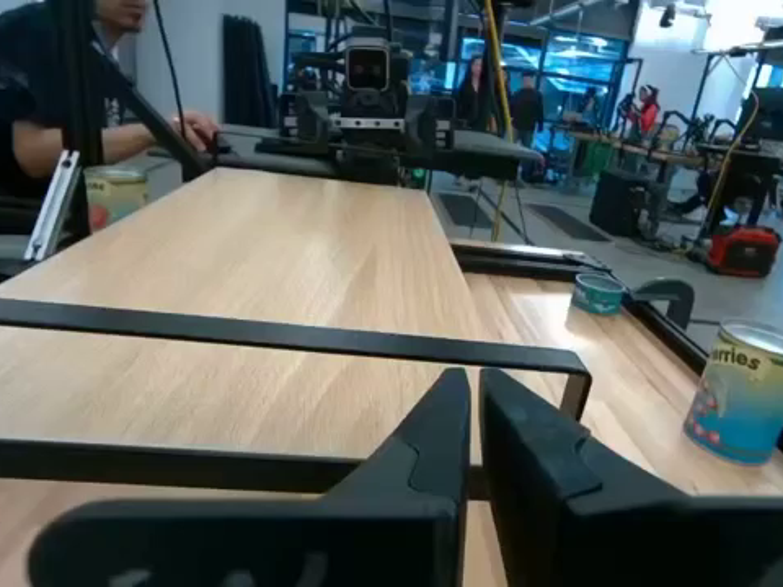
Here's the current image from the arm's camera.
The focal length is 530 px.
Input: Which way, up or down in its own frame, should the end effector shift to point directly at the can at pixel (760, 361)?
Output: Down
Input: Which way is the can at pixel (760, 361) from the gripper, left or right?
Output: right
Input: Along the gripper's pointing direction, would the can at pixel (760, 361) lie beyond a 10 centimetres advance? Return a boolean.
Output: True
